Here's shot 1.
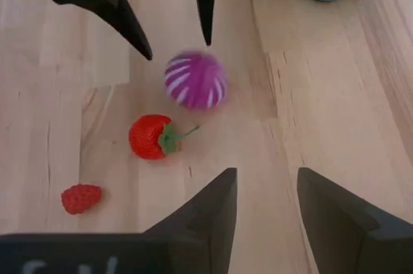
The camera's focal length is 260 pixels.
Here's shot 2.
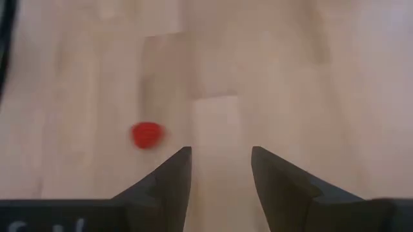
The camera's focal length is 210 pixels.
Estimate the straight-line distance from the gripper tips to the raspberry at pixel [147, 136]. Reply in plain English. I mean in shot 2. About 8.8 cm from the raspberry at pixel [147, 136].
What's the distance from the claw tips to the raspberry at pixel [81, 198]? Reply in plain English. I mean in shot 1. It measures 17.3 cm.
